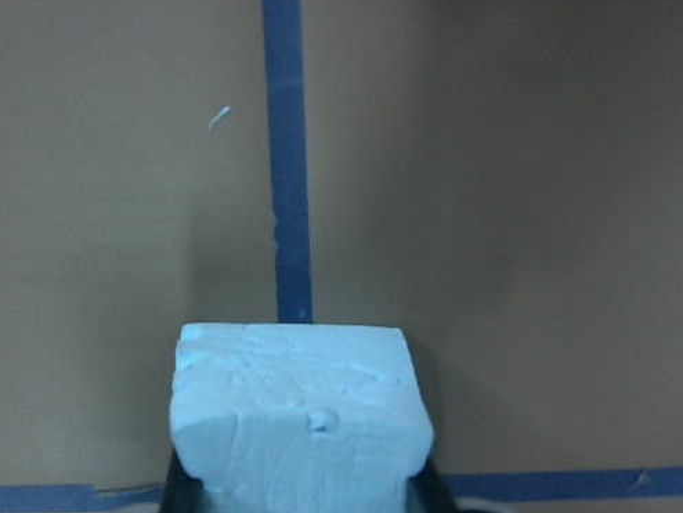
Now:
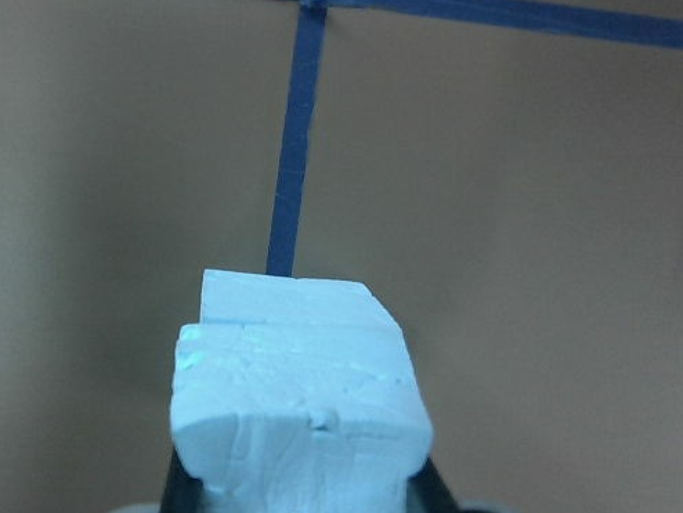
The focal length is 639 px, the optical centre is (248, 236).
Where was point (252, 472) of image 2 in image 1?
moved
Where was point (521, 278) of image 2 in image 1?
out of view
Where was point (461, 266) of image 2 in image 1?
out of view
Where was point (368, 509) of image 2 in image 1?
moved
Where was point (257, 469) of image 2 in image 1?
moved
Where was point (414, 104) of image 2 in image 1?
out of view
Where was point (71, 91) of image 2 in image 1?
out of view
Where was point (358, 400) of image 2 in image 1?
moved
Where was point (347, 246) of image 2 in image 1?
out of view
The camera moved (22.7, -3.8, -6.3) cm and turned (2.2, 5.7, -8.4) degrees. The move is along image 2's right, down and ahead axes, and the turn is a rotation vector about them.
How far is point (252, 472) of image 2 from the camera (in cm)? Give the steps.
In image 1: it moved, so can't triangulate
Estimated depth: about 13.6 cm
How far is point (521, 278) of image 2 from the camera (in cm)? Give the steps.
In image 1: out of view, so can't triangulate
Estimated depth: about 24.2 cm
